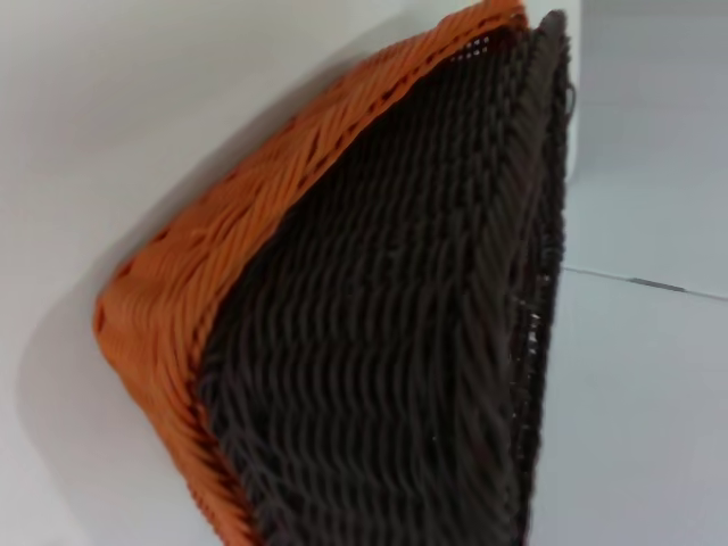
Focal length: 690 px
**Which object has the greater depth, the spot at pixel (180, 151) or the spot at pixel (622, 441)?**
That would be the spot at pixel (622, 441).

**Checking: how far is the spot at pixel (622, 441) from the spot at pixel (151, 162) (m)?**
Roughly 0.640 m.

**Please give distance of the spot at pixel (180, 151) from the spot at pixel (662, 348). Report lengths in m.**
Around 0.647 m.

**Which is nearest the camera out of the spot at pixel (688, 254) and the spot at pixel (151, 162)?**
Closer: the spot at pixel (151, 162)

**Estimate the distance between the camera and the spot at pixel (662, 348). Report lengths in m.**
Looks like 0.788 m.

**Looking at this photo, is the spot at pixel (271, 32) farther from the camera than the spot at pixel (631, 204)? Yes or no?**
no

